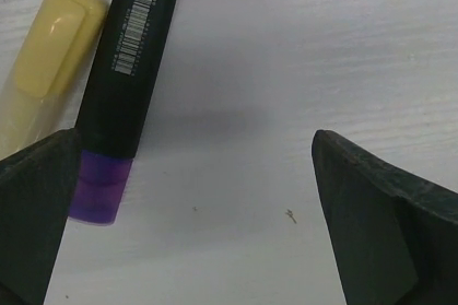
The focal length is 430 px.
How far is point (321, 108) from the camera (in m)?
0.189
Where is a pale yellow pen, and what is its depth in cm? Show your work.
Position in the image: (65, 28)
Opposite edges: (11, 71), (66, 97)
Size in pixels = sqrt((66 - 11)^2 + (97 - 71)^2) = 61 px
Actual size ≈ 2.3 cm
Depth = focal length * actual size / size in pixels = 430 * 2.3 / 61 = 16.2 cm
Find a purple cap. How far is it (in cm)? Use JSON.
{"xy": [104, 174], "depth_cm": 17.3}
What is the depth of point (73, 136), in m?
0.145
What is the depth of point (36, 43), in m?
0.161
